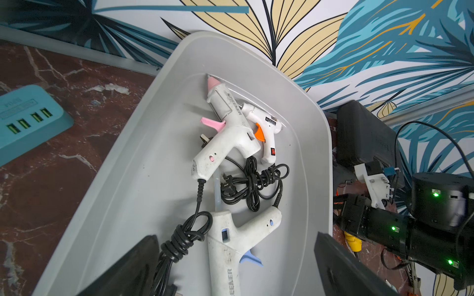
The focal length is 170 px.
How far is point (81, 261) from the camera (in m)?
0.167
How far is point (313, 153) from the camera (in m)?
0.356
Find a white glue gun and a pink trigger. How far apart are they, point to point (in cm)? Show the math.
White glue gun: pixel (231, 242), depth ≈ 24.7 cm
Pink trigger: pixel (218, 125), depth ≈ 29.2 cm
Difference across the image ≈ 16.9 cm
Depth difference = 29.2 − 24.7 = 4.5 cm
Straight-line distance = √(difference across the image² + depth difference²) = √(16.9² + 4.5²) = 17.5 cm
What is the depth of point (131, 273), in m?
0.072
